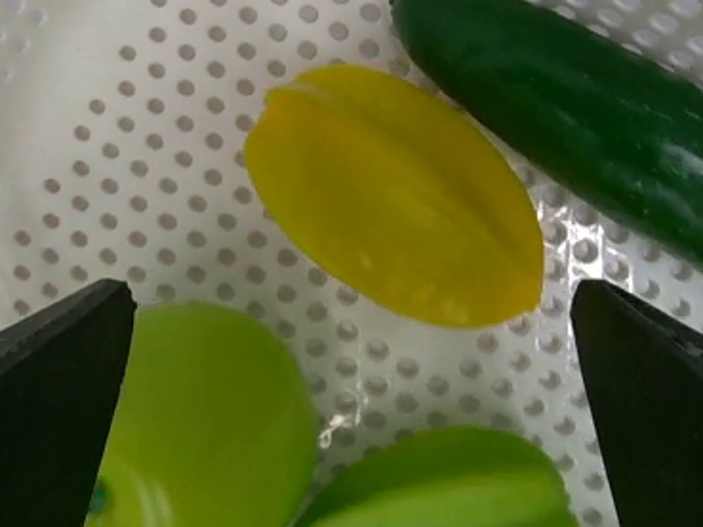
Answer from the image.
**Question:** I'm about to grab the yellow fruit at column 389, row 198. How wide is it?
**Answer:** About 5.8 cm.

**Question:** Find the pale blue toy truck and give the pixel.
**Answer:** I don't see a pale blue toy truck.

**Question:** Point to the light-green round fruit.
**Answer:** column 189, row 453

